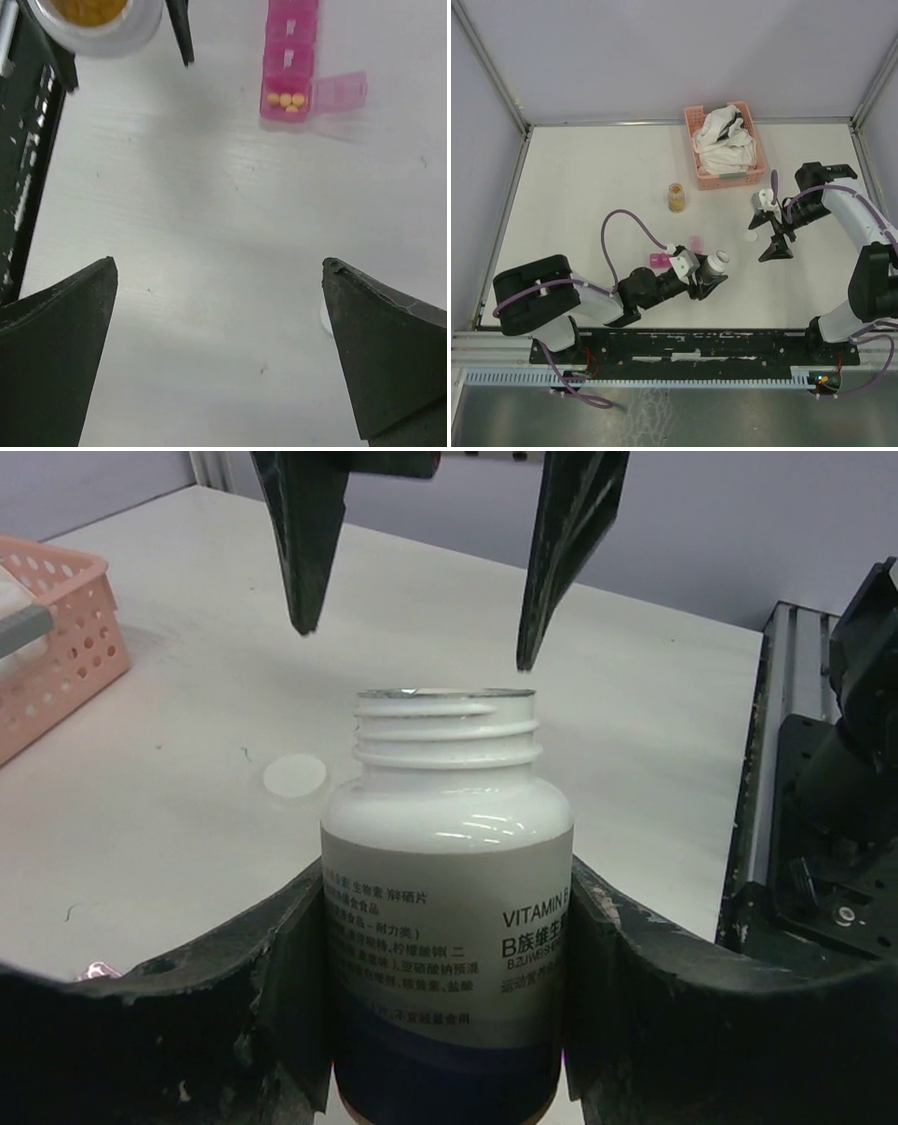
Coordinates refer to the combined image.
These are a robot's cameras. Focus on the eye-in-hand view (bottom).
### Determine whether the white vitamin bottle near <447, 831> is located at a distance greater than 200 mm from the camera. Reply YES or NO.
NO

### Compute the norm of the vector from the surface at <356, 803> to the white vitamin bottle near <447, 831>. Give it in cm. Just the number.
1.7

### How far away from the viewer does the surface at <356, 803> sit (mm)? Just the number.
93

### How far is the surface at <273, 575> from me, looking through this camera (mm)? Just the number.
537

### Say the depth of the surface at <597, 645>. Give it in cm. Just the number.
48.1

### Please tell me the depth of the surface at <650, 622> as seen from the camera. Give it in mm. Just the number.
517

